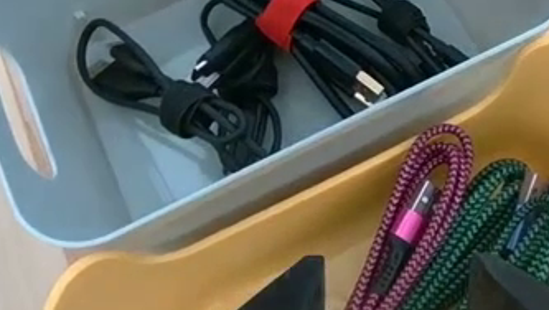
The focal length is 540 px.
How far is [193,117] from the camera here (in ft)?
0.724

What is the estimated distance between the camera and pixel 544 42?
0.162 meters

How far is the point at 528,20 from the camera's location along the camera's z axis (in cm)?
19.2

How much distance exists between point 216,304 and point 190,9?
14.4cm

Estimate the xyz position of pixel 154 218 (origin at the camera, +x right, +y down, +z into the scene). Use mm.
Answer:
(-34, 19, 160)

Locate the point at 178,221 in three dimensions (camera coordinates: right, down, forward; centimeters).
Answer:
(-2.8, 2.1, 16.9)

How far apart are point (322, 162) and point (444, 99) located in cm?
4.6

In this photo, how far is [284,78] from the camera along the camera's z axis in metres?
0.252

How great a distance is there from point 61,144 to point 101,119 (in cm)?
4.6

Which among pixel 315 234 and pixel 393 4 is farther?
pixel 393 4

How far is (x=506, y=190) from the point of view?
179 mm

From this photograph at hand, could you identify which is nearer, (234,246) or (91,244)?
(91,244)

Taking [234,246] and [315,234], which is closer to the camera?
[234,246]

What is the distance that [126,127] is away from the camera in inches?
10.26

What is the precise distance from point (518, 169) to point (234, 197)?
3.92 inches

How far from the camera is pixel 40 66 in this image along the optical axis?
0.774 feet

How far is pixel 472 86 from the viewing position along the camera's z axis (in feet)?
0.568

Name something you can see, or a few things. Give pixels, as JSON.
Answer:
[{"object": "grey bin", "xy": [76, 238]}, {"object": "braided cables", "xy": [455, 295]}]
